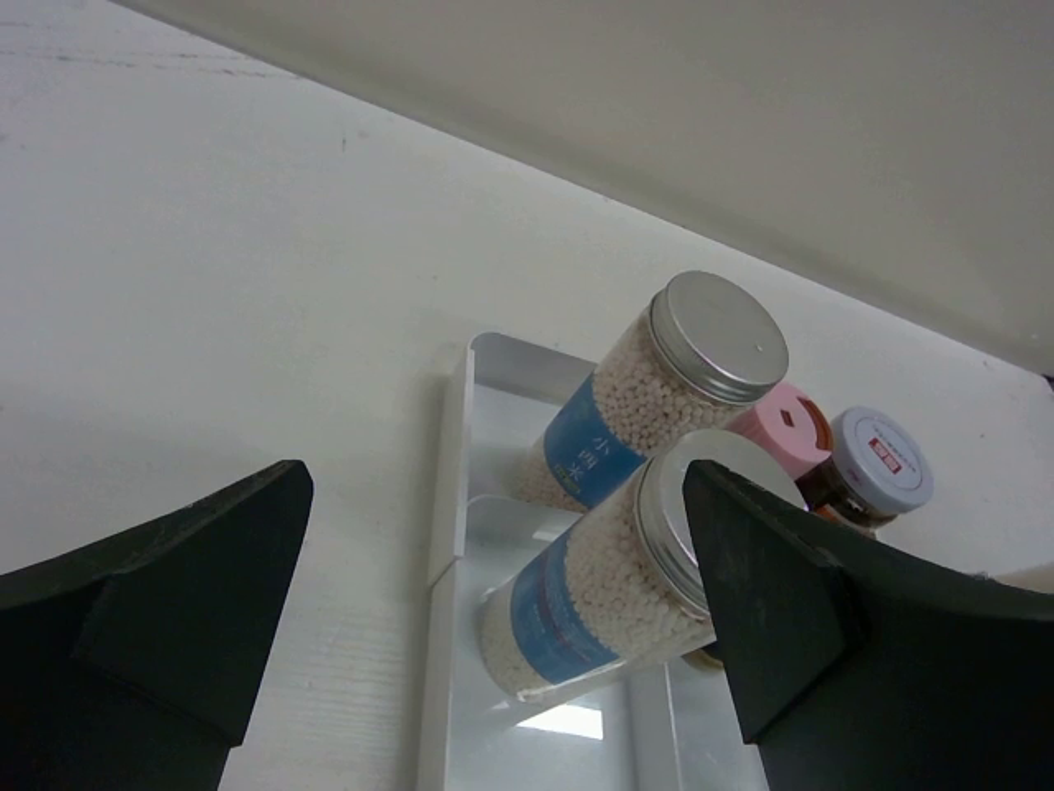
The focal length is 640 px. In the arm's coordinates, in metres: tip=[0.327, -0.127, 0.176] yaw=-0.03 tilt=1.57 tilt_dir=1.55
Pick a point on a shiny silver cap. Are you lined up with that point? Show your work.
Shiny silver cap: at (715, 333)
Spot straight below the gripper: (343, 675)
Offset right in the picture ≈ 0.091 m
Offset up in the picture ≈ 0.094 m
Picture right, in the arm's axes = (cos(yaw), sin(yaw)) = (cos(-0.03), sin(-0.03)) = (1.000, -0.030)
Picture up, in the arm's axes = (-sin(yaw), cos(yaw)) = (0.030, 1.000)
Move = offset right * picture right + offset up * picture up = 0.091 * (1.000, -0.030) + 0.094 * (0.030, 1.000) = (0.094, 0.091) m
New position = tip + move = (0.327, -0.127) + (0.094, 0.091) = (0.421, -0.036) m
Distance to move = sqrt(0.094^2 + 0.091^2) = 0.131 m
Lined up (within 0.02 m)? 0.131 >= 0.02, so no
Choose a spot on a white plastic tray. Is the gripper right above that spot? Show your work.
White plastic tray: at (656, 732)
Spot straight below the gripper: (343, 675)
Offset right in the picture ≈ 0.137 m
Offset up in the picture ≈ -0.013 m
Picture right, in the arm's axes = (cos(yaw), sin(yaw)) = (cos(-0.03), sin(-0.03)) = (1.000, -0.030)
Picture up, in the arm's axes = (-sin(yaw), cos(yaw)) = (0.030, 1.000)
Move = offset right * picture right + offset up * picture up = 0.137 * (1.000, -0.030) + (-0.013) * (0.030, 1.000) = (0.137, -0.017) m
New position = tip + move = (0.327, -0.127) + (0.137, -0.017) = (0.464, -0.144) m
Distance to move = sqrt(0.137^2 + (-0.017)^2) = 0.138 m
Lined up (within 0.02 m)? 0.138 >= 0.02, so no
